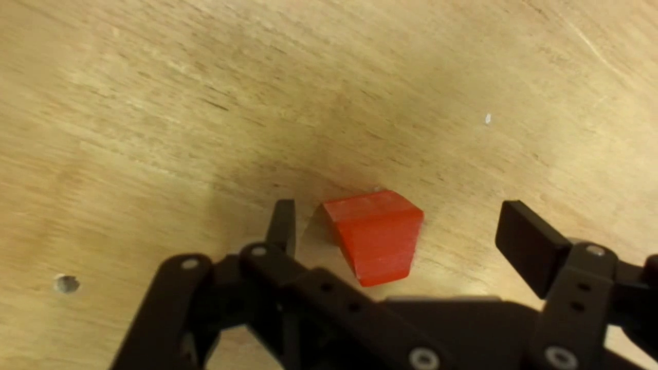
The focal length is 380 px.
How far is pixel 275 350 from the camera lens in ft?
0.347

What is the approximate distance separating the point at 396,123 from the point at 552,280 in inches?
4.20

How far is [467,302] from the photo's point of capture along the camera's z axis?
9.5cm

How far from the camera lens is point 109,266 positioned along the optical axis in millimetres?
187

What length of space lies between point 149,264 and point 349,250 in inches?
4.06

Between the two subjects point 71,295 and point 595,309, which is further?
point 71,295

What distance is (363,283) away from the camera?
0.173m

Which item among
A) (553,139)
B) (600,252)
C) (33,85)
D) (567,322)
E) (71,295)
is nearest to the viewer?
(567,322)

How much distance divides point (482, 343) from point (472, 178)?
153mm

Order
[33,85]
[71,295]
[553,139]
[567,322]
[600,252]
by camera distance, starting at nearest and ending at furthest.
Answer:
1. [567,322]
2. [600,252]
3. [33,85]
4. [71,295]
5. [553,139]

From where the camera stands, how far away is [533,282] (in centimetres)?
13.4

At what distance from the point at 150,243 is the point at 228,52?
0.332 ft

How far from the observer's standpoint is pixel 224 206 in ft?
0.631

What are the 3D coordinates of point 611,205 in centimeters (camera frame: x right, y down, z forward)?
(18.5, 1.3, 24.9)

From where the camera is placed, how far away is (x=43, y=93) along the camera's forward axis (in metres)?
0.163

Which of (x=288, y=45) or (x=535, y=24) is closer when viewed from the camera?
(x=288, y=45)

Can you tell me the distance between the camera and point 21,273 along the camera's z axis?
0.179m

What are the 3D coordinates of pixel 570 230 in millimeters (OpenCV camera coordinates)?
(157, 29, 248)

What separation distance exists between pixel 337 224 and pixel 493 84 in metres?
0.119

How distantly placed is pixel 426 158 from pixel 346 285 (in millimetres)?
135

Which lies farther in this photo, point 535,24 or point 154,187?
point 535,24

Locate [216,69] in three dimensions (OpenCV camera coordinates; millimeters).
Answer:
(-53, -54, 175)

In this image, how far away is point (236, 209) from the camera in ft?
0.637
